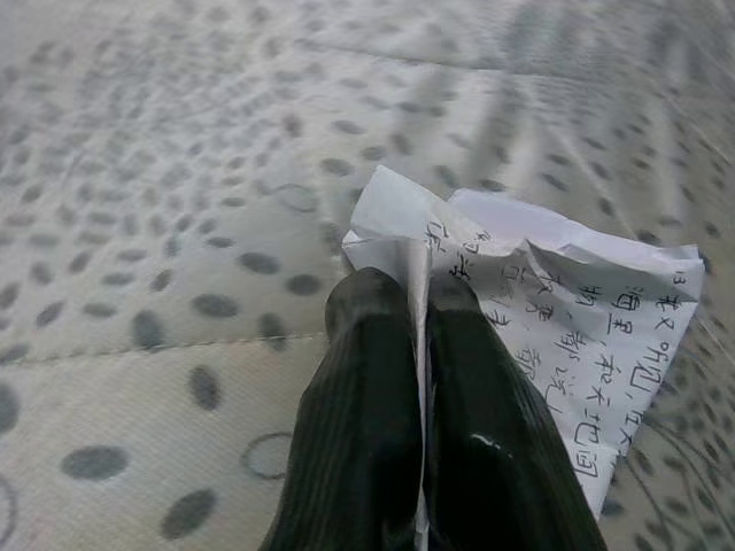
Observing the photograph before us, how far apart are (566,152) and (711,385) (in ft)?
0.270

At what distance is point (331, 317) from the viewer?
0.304 feet

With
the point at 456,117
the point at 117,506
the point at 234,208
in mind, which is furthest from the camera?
the point at 456,117

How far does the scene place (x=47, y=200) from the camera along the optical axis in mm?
96

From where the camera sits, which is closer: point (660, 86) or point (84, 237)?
point (84, 237)

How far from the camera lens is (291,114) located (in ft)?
0.412

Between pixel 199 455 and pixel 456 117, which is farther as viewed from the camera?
pixel 456 117

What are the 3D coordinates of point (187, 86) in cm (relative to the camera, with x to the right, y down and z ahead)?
(-4.6, -4.8, 12.2)

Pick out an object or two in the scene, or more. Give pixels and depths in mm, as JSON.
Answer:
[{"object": "crumpled white paper", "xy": [541, 287], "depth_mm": 112}]

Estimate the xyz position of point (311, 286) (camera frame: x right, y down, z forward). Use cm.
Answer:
(-1.1, 0.3, 9.8)

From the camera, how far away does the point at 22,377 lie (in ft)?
0.268

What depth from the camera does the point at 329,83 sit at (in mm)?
137

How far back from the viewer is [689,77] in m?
0.234

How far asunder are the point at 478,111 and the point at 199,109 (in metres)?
0.086

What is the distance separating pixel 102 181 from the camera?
0.333ft

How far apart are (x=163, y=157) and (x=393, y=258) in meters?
0.058

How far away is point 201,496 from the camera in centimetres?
7.7
